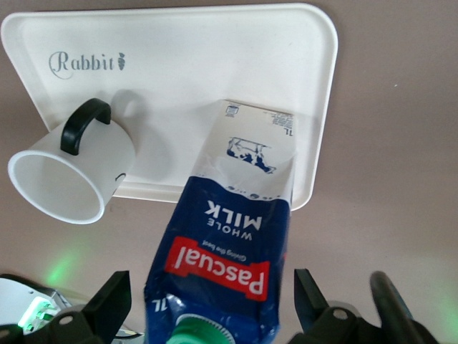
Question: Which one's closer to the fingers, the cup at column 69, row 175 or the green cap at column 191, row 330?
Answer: the green cap

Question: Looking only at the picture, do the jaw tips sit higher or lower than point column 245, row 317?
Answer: higher

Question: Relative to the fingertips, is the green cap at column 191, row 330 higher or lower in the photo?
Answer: lower

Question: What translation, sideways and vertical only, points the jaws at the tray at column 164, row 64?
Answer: left by 0.050 meters / up by 0.150 meters

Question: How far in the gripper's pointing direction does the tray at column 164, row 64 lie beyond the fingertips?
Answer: 0.116 meters

